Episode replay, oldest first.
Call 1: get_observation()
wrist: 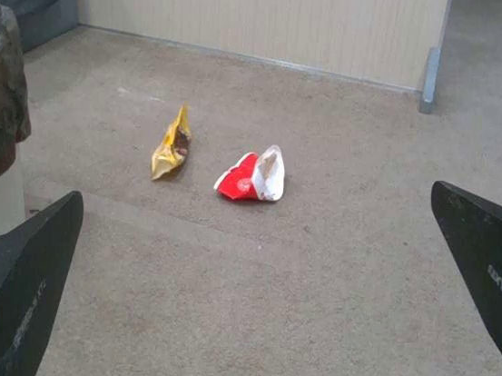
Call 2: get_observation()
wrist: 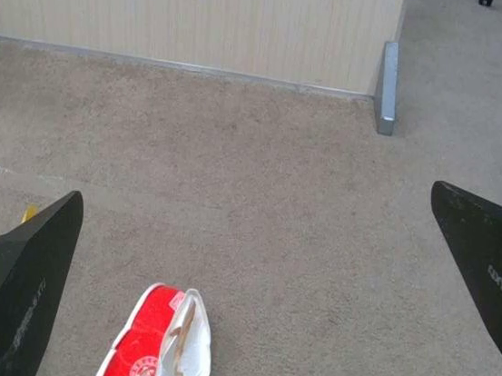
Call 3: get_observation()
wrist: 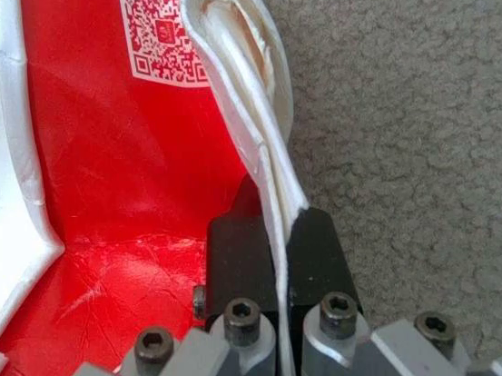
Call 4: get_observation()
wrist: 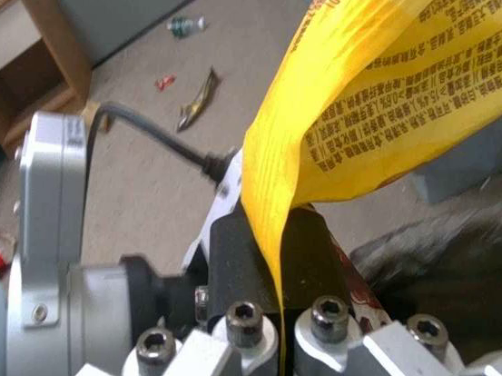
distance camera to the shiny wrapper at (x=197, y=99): 139.8 centimetres
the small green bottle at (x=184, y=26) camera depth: 178.2 centimetres
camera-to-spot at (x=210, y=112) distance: 132.6 centimetres
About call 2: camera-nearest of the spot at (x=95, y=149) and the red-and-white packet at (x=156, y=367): The red-and-white packet at (x=156, y=367)
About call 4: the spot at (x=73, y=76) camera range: 177.1 centimetres
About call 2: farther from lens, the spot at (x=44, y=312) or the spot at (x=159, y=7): The spot at (x=159, y=7)
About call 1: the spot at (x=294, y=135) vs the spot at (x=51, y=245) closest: The spot at (x=51, y=245)
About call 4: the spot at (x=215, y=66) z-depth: 149.8 centimetres
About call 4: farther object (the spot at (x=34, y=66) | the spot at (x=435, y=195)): The spot at (x=34, y=66)
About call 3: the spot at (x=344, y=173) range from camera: 13.7 centimetres
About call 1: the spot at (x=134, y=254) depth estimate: 70.1 centimetres
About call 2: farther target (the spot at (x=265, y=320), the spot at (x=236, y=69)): The spot at (x=236, y=69)
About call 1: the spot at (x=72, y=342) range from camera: 55.6 centimetres
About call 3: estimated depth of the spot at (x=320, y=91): 14.2 centimetres
